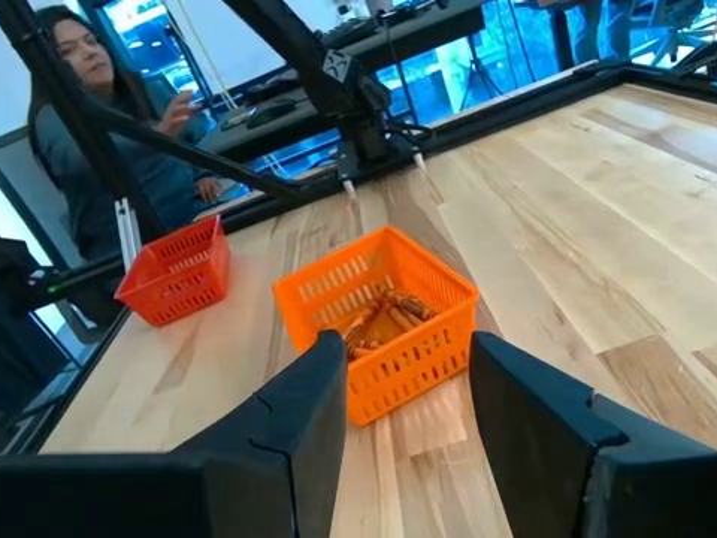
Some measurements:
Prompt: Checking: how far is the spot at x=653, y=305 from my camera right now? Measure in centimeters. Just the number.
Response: 30

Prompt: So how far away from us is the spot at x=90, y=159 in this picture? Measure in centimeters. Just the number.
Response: 68

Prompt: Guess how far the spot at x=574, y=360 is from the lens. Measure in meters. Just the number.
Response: 0.29

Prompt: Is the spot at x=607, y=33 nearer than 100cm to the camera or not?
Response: No.

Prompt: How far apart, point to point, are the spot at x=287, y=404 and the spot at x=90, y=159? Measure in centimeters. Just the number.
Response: 73

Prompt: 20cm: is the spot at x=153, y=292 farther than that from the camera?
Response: Yes.

